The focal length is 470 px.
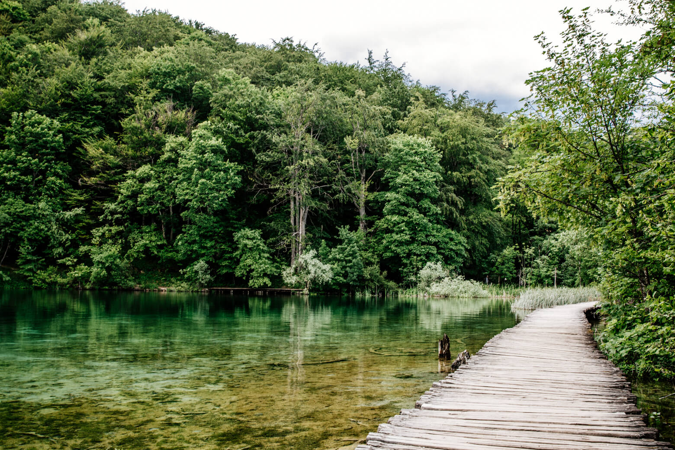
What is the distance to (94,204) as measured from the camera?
117 feet

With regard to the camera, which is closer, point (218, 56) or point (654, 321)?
point (654, 321)

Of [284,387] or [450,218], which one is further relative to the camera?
[450,218]

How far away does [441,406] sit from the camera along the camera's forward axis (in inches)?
191

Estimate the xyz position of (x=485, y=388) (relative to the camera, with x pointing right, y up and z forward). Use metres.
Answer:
(1.79, -1.98, 5.67)

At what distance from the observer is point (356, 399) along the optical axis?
664 cm

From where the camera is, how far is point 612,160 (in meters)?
7.32

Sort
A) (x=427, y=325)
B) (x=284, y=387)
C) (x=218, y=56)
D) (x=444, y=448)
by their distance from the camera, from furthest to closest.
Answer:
(x=218, y=56) → (x=427, y=325) → (x=284, y=387) → (x=444, y=448)

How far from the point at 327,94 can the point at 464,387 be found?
32313 millimetres

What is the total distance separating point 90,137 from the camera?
1443 inches

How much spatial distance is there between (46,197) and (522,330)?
33619 mm

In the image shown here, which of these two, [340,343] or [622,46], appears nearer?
[622,46]

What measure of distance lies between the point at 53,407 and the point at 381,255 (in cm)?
3087

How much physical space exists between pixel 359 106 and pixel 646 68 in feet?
105

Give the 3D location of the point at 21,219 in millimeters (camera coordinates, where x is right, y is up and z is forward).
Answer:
(-21844, 404, 32344)

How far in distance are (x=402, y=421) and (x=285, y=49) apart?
1877 inches

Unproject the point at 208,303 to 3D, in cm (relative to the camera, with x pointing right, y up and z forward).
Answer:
(-666, -407, 2409)

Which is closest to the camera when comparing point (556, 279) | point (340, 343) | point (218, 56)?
point (340, 343)

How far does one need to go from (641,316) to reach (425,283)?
26.7m

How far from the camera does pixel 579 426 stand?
4250 mm

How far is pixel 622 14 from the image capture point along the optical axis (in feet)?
24.6

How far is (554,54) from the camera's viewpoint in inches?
320

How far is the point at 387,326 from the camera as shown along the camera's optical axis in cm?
1533
